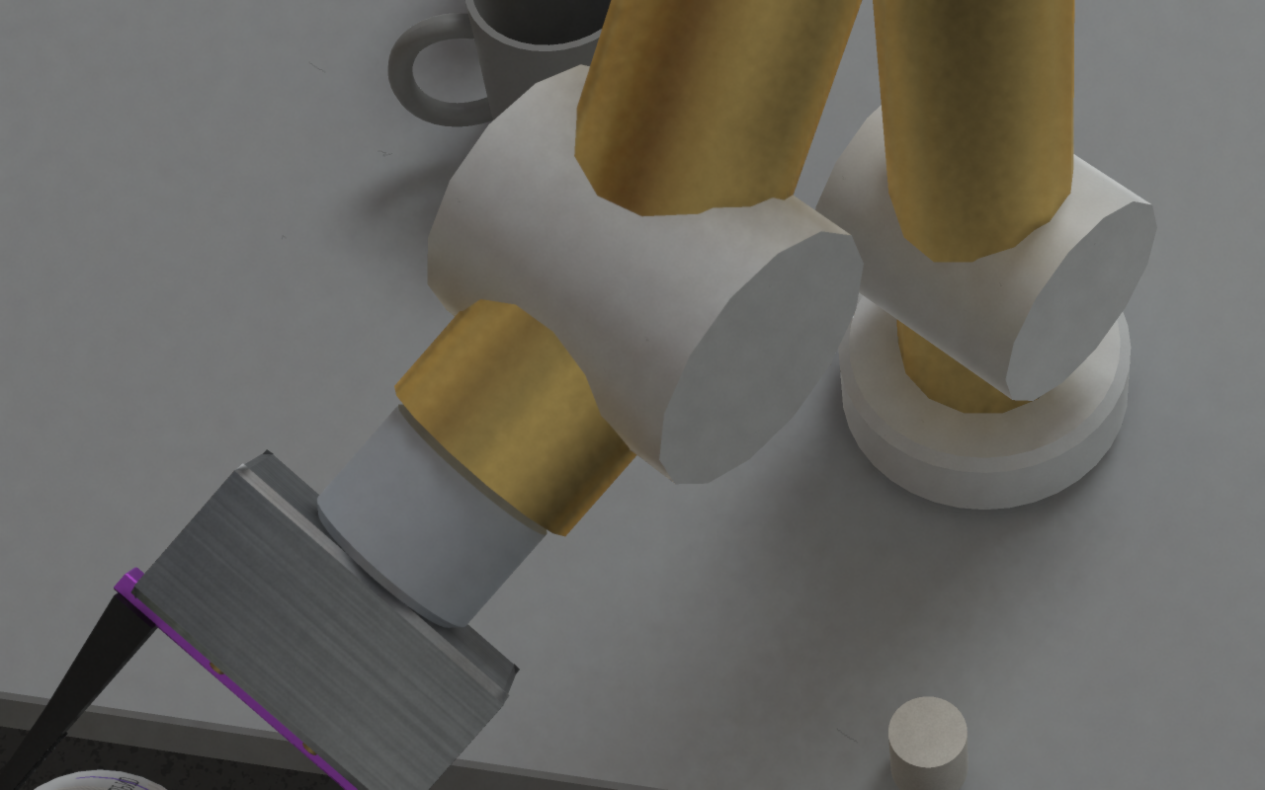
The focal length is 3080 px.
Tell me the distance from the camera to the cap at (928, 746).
about 42.2 inches
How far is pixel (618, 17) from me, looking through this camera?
about 32.2 inches
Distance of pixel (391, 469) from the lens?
about 33.2 inches
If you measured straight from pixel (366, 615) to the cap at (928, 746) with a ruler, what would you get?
about 11.6 inches
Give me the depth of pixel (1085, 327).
about 42.9 inches
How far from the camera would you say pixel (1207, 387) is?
about 46.1 inches
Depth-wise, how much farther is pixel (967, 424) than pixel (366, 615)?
about 11.4 inches
